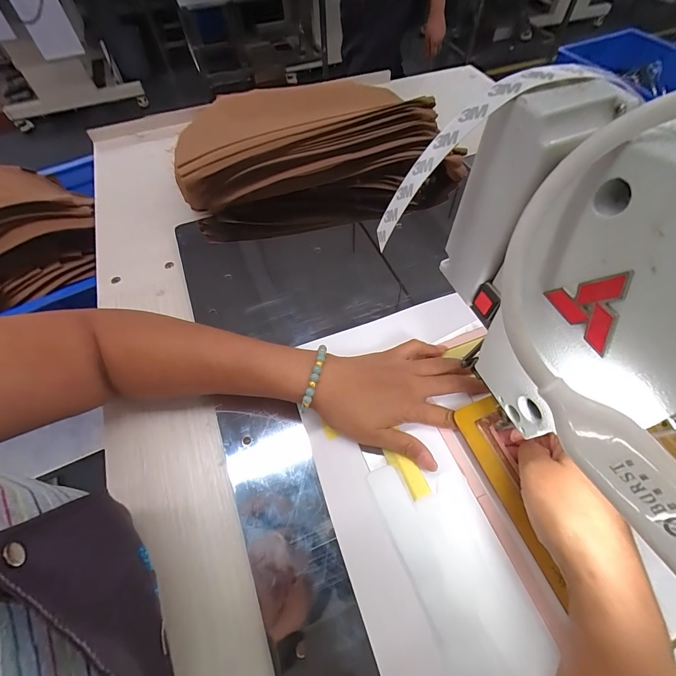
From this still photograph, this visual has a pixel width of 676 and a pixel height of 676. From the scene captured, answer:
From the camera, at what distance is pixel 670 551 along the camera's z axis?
0.432 ft

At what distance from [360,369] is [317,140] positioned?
0.33 metres

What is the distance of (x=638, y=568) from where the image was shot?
0.18 m

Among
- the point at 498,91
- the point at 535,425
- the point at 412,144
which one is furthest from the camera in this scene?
the point at 412,144

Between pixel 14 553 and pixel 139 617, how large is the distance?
0.08 m

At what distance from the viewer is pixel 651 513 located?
132mm

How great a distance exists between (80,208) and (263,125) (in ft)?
1.02

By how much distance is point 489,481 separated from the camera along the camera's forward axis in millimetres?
294

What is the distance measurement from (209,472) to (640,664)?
1.016 ft

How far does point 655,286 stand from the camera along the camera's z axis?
0.411 feet

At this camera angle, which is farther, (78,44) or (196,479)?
(78,44)

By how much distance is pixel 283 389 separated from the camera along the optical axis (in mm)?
292

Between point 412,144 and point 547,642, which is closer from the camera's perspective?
point 547,642

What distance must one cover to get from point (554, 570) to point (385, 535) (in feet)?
0.41

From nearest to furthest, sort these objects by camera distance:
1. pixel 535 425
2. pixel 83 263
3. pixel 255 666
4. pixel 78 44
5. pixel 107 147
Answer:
pixel 535 425 < pixel 255 666 < pixel 83 263 < pixel 107 147 < pixel 78 44

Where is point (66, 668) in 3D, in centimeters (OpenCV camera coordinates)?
(-13.2, 16.1, 16.5)

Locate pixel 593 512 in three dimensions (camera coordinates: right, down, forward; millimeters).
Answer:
(152, 104, 201)

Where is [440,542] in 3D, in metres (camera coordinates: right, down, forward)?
(0.082, 0.165, 0.272)

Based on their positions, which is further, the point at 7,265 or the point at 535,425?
the point at 7,265

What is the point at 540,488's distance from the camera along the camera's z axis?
22.3 centimetres

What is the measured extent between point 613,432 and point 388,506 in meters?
0.20

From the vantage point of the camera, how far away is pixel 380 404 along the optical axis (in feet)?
0.99

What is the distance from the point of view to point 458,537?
0.897 feet
